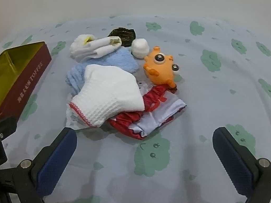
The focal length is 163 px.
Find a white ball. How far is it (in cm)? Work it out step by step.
Position in the image: (140, 46)
Opposite edges: (140, 38), (140, 58)
Span in pixels = 58 − 38 = 20 px
True span ≈ 4.3 cm
Distance = focal length × true span / span in pixels = 163 × 4.3 / 20 = 35.0 cm
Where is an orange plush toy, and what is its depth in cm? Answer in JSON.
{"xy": [161, 68], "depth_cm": 23.9}
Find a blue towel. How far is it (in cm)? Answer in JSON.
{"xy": [119, 60], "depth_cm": 25.3}
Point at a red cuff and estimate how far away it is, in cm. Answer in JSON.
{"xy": [81, 114], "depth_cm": 17.4}
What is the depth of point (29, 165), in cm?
5.8
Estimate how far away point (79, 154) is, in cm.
19.3
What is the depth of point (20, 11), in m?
0.481
